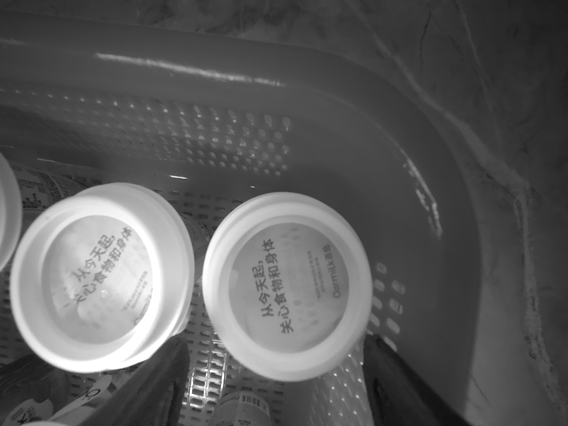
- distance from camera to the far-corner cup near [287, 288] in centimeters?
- In this image, the depth of the far-corner cup near [287, 288] is roughly 9.7cm.
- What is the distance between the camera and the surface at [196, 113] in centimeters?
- From the viewpoint of this photo, the surface at [196, 113] is 9.7cm away.
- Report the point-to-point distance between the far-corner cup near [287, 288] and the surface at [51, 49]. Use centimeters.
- The estimated distance from the surface at [51, 49] to the far-corner cup near [287, 288] is 11.4cm.
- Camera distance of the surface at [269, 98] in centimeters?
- The surface at [269, 98] is at a depth of 8.2cm.
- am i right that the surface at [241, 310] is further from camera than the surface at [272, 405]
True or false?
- False
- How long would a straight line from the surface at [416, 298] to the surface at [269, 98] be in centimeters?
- The surface at [416, 298] and the surface at [269, 98] sit about 8.3cm from each other.
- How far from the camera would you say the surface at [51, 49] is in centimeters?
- The distance between the camera and the surface at [51, 49] comes out to 7.7cm.
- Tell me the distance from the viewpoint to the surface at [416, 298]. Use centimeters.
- The depth of the surface at [416, 298] is 8.6cm.
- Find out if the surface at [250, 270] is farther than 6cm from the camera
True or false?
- True
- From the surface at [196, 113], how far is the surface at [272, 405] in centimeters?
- The distance of the surface at [196, 113] from the surface at [272, 405] is about 18.9cm.
